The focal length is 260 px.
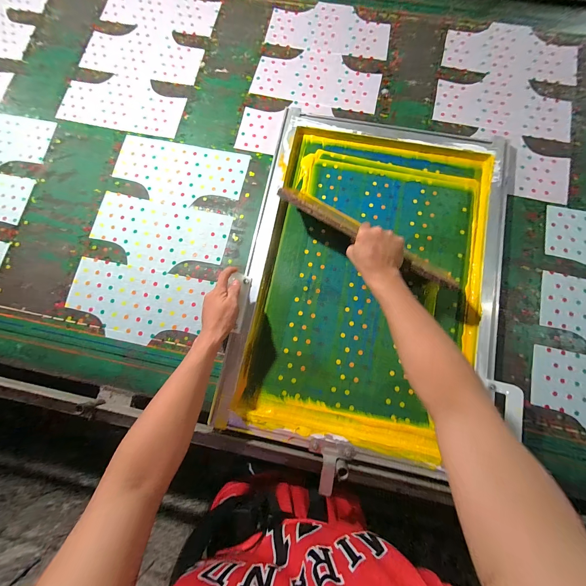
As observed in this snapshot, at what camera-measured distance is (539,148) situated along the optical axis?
0.63 meters

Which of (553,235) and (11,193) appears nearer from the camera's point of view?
(553,235)

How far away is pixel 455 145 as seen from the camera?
2.003ft

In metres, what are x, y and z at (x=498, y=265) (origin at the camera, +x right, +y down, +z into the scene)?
(0.433, -0.058, 0.545)

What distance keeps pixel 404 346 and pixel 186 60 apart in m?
0.92

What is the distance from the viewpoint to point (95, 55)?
0.72 meters

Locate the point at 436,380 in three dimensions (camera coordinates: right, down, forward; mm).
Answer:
(193, 117, 346)

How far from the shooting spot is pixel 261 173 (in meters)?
0.63

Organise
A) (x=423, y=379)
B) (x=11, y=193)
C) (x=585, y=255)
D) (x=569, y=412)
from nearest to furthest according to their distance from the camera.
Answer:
(x=423, y=379)
(x=569, y=412)
(x=585, y=255)
(x=11, y=193)

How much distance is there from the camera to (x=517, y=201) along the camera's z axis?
1.923ft

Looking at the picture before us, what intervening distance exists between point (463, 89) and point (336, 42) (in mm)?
362

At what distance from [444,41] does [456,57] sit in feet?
0.18

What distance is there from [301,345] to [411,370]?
23.7 centimetres

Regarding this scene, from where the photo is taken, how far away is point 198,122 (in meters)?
0.67

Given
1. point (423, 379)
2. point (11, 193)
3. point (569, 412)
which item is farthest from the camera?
point (11, 193)

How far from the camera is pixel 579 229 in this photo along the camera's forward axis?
586 millimetres

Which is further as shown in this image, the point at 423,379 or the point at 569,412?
the point at 569,412

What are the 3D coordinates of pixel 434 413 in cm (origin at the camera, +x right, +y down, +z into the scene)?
(18.2, 15.4, 33.2)

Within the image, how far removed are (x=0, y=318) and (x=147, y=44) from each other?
0.82 metres

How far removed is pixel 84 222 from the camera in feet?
2.05

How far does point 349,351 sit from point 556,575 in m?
0.39

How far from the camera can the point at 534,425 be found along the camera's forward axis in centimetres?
51.3

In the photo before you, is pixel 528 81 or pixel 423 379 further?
pixel 528 81
